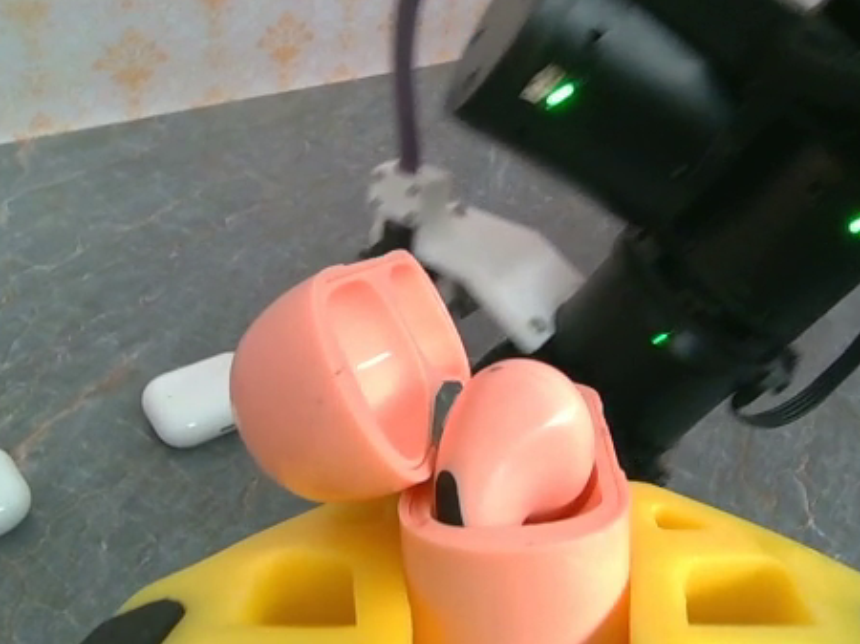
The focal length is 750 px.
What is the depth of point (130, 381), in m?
0.404
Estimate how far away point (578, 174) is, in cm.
18.0
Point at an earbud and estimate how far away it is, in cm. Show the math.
Position in the image: (515, 451)
Endpoints: (440, 443), (595, 443)
Apparent size = 595 - 440 = 155 px
Actual size ≈ 1.4 cm
Distance from the camera = focal length × actual size / apparent size = 750 × 1.4 / 155 = 6.8 cm
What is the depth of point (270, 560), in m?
0.068
